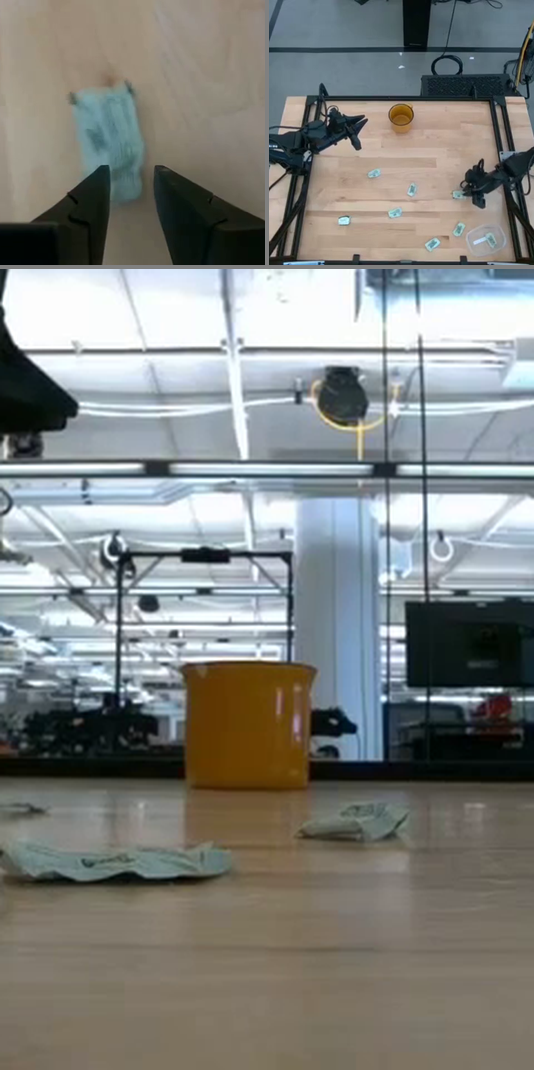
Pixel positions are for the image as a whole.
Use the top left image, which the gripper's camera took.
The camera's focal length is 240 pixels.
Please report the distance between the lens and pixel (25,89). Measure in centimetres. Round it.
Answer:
14 cm
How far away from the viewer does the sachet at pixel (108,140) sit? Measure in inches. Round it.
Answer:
5 in
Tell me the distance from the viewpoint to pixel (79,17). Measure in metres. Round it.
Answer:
0.14 m
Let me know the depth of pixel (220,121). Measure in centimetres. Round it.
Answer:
11 cm
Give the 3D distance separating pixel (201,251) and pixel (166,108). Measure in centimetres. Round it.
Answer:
7 cm
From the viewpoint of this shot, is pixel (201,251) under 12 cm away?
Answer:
Yes
